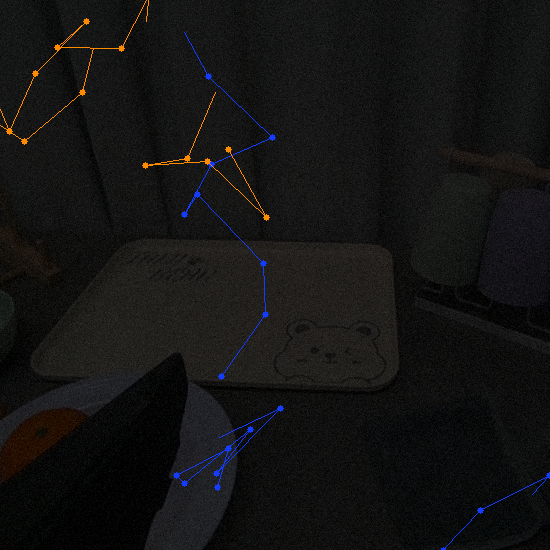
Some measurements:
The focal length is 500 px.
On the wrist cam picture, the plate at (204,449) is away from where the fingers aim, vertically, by 263 mm down.
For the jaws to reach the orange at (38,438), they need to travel 227 mm left, 224 mm down and 166 mm forward.
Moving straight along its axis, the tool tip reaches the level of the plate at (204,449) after 188 mm.
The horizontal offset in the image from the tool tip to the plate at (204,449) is 117 mm left.
